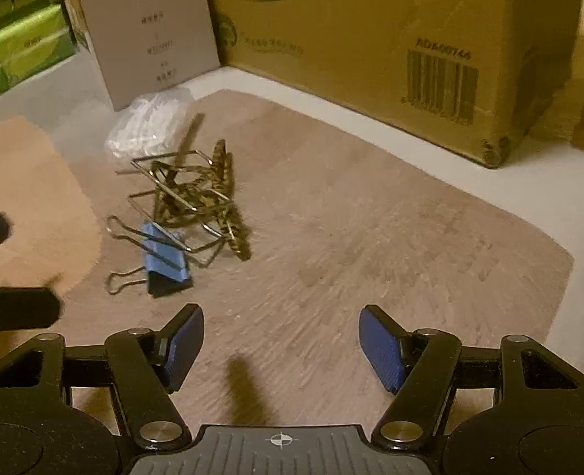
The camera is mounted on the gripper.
Which one is more distant from the lens: the spot at pixel <195, 204> or the spot at pixel <147, 408>?
the spot at pixel <195, 204>
Where along the depth axis is the spot at pixel <301, 249>, counting from the camera? Round it.
approx. 23 centimeters
What's the distance to the spot at pixel <67, 262> from the camera position? Round it.
approx. 24 centimeters
Which object, the spot at pixel <346, 219> or the spot at pixel <318, 98>, has more distance to the camera?
the spot at pixel <318, 98>
Tell me the distance from the viewpoint to the spot at pixel <572, 379>. Round it.
approx. 7 centimeters
Measure the spot at pixel <67, 262> to the spot at pixel <147, 408>, straight line. Round it.
approx. 22 centimeters
What's the distance between the spot at pixel <301, 249> and the spot at pixel <195, 204>? Round it.
approx. 7 centimeters
Let me check the distance from the spot at pixel <346, 219> to the spot at pixel <318, 98>. Round it.
approx. 16 centimeters
